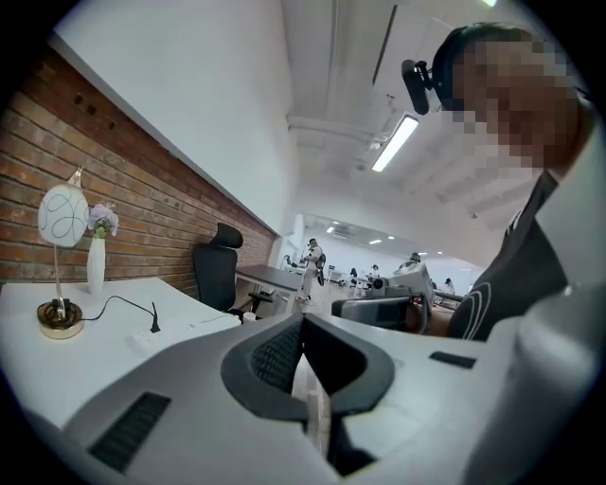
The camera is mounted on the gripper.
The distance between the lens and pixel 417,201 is three hundred twelve centimetres.
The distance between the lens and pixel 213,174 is seventy-six centimetres.
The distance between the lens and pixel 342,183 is three hundred twenty-one centimetres.
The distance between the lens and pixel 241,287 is two hundred four centimetres.
